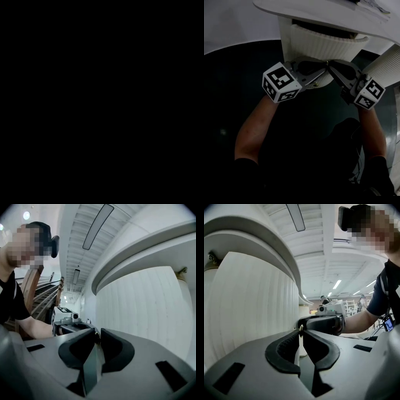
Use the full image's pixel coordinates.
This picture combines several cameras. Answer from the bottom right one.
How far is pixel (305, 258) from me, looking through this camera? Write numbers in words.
One hundred seventy-seven centimetres.
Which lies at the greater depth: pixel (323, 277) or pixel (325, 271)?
Pixel (323, 277).
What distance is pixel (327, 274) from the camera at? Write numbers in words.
Two hundred eighty-six centimetres.
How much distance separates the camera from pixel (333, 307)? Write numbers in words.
Eighteen centimetres.
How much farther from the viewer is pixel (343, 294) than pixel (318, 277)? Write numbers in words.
One hundred eighty centimetres.
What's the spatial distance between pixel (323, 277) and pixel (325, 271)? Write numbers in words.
Sixty-eight centimetres.
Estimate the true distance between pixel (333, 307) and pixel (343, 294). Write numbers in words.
Six hundred thirty-eight centimetres.
